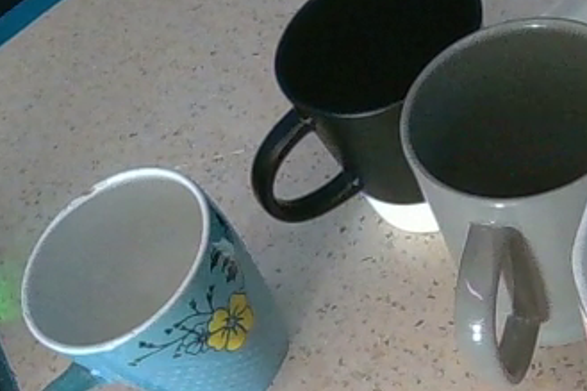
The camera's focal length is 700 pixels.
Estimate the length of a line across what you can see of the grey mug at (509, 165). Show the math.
Real size: about 11.8 cm
Endpoints: (456, 341), (555, 18)
Size in the image = sqrt((555 - 456)^2 + (341 - 18)^2) = 338 px
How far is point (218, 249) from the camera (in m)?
0.261
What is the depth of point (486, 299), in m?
0.217
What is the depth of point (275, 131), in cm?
29.2
